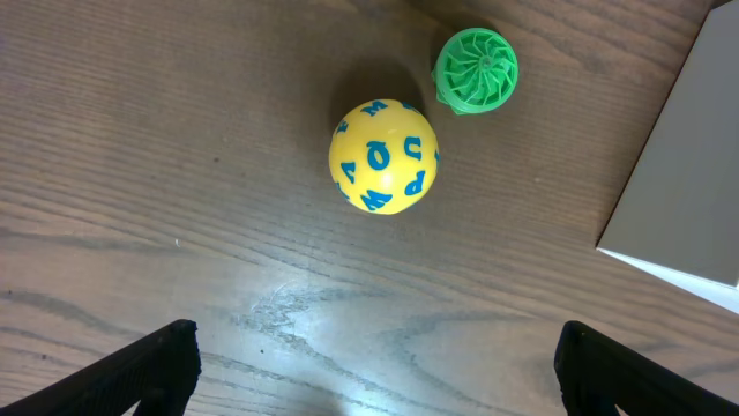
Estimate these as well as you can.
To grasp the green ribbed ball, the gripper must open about 5.2 centimetres.
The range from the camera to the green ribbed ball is 22.6 centimetres.
